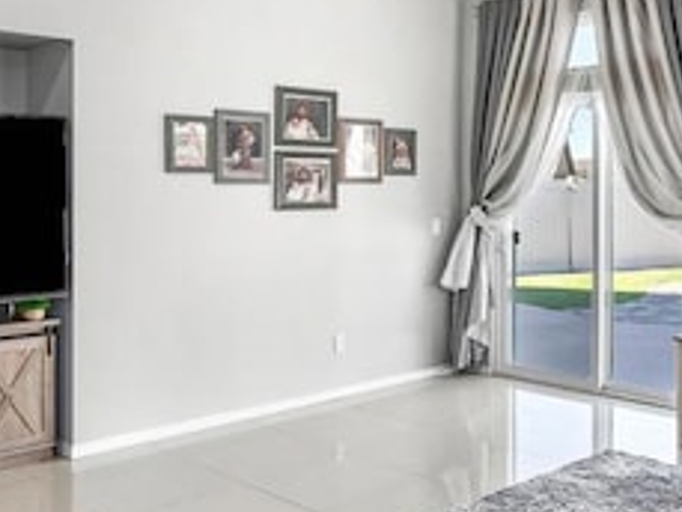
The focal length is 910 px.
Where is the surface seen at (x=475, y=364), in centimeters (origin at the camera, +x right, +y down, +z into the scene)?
(97, 77, 653)

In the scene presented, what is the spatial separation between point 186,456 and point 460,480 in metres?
1.44

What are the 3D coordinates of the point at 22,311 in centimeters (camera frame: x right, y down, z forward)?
(-151, 25, 499)

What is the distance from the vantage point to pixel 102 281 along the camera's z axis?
5051mm

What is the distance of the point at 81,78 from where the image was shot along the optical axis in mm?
4882

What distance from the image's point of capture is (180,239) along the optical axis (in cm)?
528

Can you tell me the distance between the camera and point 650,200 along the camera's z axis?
5266mm

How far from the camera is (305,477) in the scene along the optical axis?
4492mm

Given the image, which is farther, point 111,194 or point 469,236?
point 469,236

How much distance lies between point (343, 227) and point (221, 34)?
142cm

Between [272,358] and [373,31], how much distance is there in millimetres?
2166

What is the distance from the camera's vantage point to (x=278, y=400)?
572 centimetres

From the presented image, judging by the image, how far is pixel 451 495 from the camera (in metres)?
4.10

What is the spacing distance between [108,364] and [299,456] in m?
1.10

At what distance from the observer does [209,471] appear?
4658 mm

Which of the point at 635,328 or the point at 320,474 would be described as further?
the point at 635,328

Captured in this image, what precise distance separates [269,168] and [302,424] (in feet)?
4.89

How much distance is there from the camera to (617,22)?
534cm

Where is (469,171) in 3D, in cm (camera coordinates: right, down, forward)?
(93, -61, 648)

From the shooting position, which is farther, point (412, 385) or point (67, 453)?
point (412, 385)

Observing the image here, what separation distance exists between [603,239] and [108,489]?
323 cm
